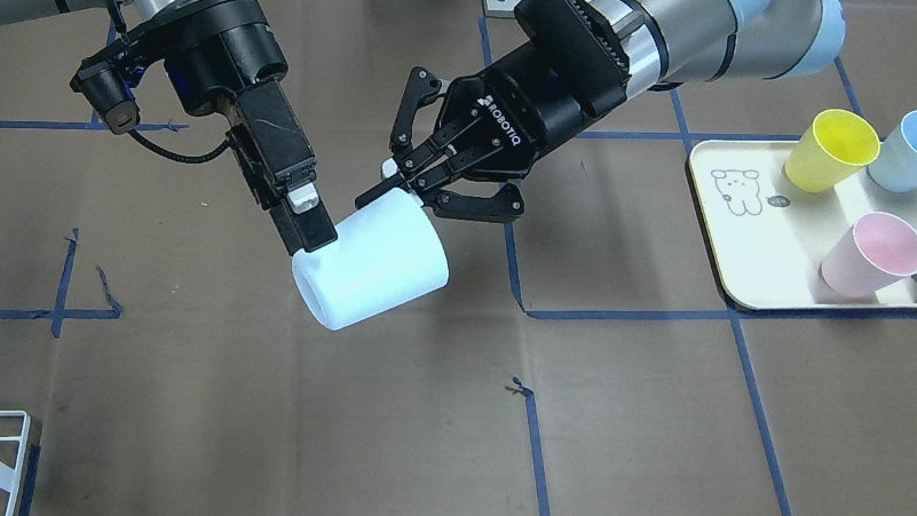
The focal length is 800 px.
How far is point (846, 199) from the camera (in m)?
0.954
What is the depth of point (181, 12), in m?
0.499
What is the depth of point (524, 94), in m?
0.530
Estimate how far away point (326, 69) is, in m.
1.017
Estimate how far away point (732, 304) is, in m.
0.879
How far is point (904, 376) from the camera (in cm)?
85.4
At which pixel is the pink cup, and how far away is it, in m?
(882, 249), 0.880 m
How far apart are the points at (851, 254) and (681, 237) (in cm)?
16.8
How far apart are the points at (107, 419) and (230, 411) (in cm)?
12.2
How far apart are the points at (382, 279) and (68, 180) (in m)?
0.540
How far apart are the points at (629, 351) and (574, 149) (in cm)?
26.0
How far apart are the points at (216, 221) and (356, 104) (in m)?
0.230
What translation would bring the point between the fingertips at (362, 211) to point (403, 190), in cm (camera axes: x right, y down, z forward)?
2.7, -1.4, -1.4
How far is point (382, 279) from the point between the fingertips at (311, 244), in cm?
5.4
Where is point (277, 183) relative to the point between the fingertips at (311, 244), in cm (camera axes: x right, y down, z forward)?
-1.7, -4.0, -5.7
